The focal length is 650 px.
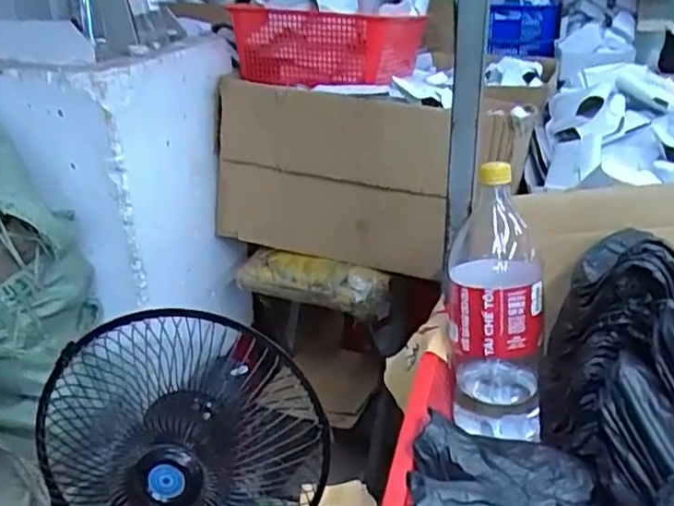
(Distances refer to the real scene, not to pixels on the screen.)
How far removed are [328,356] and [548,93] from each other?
2.878ft

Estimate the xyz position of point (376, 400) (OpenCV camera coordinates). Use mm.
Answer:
(86, 320, 1420)

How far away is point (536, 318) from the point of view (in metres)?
0.656

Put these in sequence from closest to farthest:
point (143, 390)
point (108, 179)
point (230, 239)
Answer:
1. point (143, 390)
2. point (108, 179)
3. point (230, 239)

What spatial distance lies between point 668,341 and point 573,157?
3.059ft

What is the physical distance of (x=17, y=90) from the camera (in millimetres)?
1083

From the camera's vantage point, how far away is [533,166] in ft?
4.557

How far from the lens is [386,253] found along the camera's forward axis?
1286 mm

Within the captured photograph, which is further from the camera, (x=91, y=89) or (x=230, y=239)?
(x=230, y=239)

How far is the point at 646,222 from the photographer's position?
70.9 centimetres

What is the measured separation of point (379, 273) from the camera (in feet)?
4.281

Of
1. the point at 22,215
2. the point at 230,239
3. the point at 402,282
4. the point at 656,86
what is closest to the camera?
the point at 22,215

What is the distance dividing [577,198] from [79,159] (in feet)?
2.621

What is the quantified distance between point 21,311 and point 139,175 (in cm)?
34.7

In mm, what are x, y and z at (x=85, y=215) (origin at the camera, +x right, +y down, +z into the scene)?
(-447, -66, 1160)

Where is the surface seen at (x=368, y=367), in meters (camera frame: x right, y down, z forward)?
(0.081, 0.297, 1.686)

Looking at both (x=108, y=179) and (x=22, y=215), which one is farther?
(x=108, y=179)

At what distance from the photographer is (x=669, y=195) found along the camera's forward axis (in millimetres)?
699

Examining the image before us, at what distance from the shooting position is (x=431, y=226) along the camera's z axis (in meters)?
1.257

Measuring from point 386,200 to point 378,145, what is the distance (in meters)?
0.108

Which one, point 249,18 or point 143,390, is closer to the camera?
point 143,390

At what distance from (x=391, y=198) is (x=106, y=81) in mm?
551

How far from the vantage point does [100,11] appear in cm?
123.1
